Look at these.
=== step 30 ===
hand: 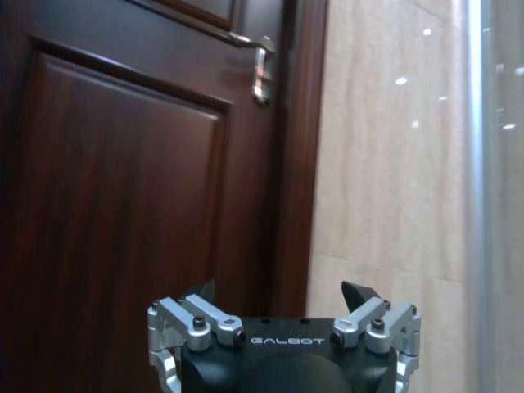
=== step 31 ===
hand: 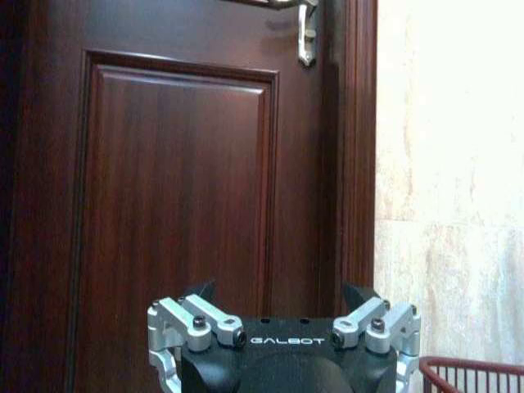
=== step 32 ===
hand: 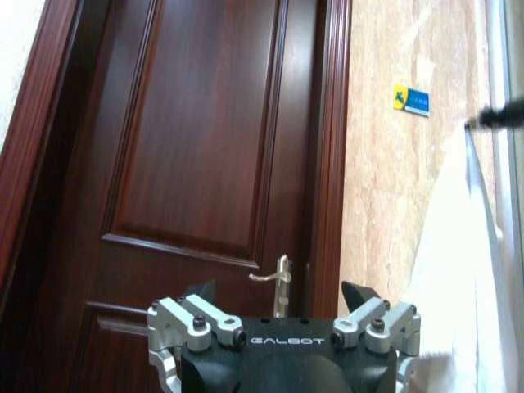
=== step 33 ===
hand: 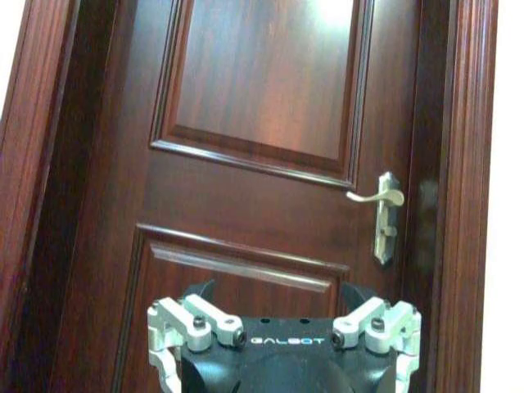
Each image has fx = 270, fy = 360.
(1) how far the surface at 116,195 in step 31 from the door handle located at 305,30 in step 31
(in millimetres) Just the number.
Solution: 521
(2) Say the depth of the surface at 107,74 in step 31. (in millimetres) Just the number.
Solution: 583
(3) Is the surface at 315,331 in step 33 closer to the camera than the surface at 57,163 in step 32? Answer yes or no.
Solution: Yes.
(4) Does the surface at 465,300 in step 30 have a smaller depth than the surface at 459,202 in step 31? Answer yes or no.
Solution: No.
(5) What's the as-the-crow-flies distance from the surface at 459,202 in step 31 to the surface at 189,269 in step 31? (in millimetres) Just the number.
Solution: 615
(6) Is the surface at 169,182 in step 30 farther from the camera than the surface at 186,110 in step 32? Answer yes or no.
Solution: No.
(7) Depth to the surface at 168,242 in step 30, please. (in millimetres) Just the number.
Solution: 590
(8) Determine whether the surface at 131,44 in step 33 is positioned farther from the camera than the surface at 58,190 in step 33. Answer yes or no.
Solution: Yes.
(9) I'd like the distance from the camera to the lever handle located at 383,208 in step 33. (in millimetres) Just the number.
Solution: 551
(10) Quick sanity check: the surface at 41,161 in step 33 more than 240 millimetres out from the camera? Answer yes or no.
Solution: Yes.
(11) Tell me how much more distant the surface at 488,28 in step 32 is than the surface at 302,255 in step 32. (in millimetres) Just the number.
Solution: 168
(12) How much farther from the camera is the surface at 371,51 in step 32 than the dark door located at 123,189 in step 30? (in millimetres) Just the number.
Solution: 262
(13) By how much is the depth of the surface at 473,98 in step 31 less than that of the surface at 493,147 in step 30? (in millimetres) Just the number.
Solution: 238
